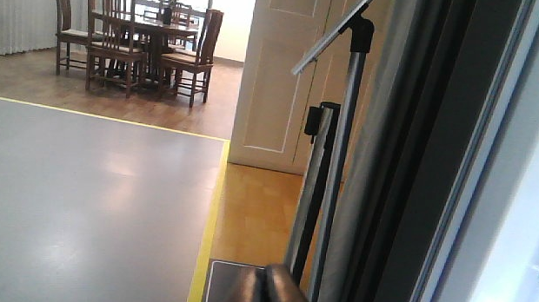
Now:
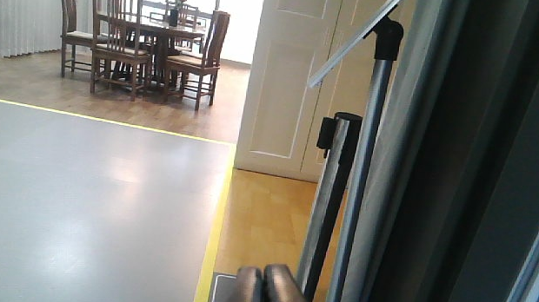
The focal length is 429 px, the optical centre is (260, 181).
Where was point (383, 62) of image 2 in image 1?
[358, 54]
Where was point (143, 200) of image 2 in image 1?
[141, 193]
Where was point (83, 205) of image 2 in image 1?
[82, 197]
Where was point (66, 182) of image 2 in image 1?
[65, 176]
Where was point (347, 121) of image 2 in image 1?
[331, 110]
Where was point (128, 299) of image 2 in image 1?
[128, 284]
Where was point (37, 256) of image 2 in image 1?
[41, 244]
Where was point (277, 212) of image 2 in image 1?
[270, 203]
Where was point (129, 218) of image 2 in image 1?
[127, 209]
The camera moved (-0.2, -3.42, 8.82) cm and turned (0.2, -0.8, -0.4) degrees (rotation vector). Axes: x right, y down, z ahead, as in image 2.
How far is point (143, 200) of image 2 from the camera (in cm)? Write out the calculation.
In image 1: (141, 193)
Lens distortion: small
Corrected for the turn = (141, 193) rotated by (-0.2, 0.8, 0.4) degrees = (147, 194)
Shift in y = 194 − 200 = -6 px, too small to triangulate
Estimated depth ≈ 228.7 cm
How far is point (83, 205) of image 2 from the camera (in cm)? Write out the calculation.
In image 1: (82, 197)
Lens distortion: small
Corrected for the turn = (82, 197) rotated by (-0.2, 0.8, 0.4) degrees = (89, 197)
Shift in y = 197 − 205 = -8 px, too small to triangulate
Estimated depth ≈ 212.0 cm
